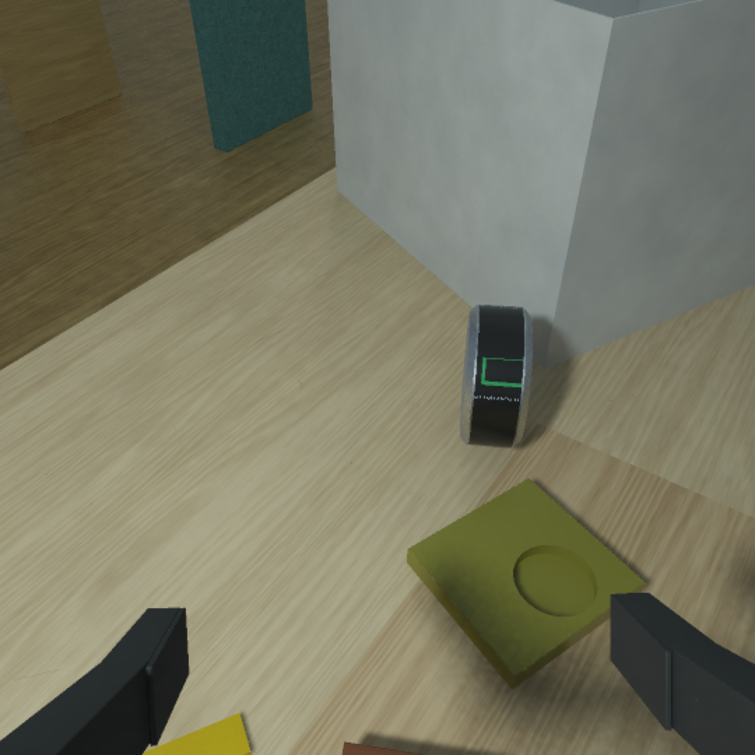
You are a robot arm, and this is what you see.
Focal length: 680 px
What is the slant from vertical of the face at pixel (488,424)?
1 degree.

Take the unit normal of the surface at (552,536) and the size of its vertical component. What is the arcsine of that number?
90 degrees.

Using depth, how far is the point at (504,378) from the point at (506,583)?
10.7 cm.

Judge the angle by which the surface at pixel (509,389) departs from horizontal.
58 degrees.

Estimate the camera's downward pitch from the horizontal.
41 degrees.

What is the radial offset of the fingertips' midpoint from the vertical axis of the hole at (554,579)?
13.8 cm.

